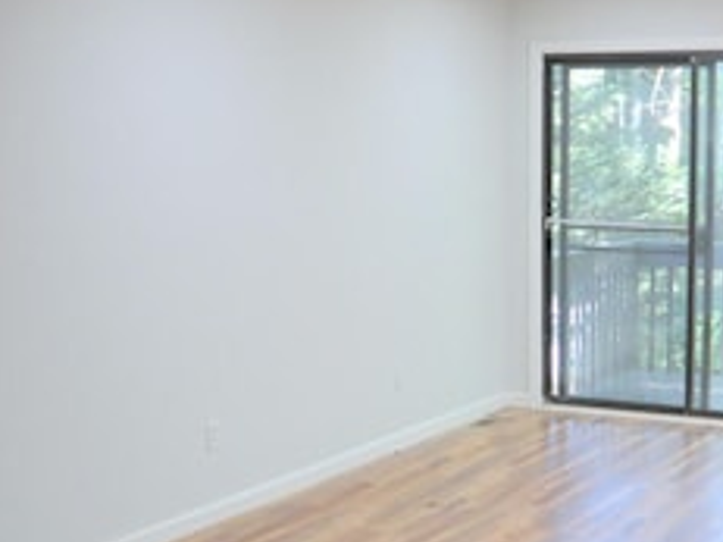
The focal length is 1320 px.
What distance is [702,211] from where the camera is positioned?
23.0ft

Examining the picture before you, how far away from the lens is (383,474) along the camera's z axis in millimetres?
6123

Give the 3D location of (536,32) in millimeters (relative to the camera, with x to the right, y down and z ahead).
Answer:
(978, -1317, 7349)

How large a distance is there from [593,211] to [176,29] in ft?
10.1

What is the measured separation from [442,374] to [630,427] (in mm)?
1057

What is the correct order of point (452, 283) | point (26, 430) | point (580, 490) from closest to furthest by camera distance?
point (26, 430) < point (580, 490) < point (452, 283)

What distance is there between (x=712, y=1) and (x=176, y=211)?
3.23m

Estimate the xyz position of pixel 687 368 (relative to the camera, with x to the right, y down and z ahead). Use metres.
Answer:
(1.80, 0.54, 7.18)

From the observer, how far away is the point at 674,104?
7.04 metres

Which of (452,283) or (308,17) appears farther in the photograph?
(452,283)

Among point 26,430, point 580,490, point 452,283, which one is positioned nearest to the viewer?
point 26,430

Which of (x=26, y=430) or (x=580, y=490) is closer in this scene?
(x=26, y=430)

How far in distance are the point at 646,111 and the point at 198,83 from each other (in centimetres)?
289

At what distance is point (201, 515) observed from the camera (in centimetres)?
532

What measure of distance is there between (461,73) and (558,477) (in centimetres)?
227

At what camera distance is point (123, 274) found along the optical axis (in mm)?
4937

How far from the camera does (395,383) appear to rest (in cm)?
656

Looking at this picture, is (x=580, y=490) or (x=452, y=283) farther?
(x=452, y=283)

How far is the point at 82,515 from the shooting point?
481 centimetres

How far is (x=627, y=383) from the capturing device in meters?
7.39

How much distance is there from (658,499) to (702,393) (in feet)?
5.65

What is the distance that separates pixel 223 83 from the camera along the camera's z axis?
5.36 metres

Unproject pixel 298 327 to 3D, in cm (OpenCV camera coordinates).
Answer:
(-27, 25, 586)
